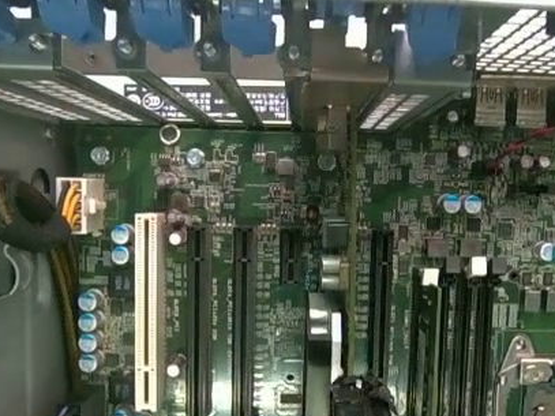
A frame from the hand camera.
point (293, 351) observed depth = 0.244 m.
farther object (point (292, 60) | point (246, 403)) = Point (246, 403).
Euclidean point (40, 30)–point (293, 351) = 0.166 m.
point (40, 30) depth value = 0.135 m.
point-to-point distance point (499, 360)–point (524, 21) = 0.159 m.
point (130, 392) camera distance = 0.245 m.
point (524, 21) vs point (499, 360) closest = Point (524, 21).
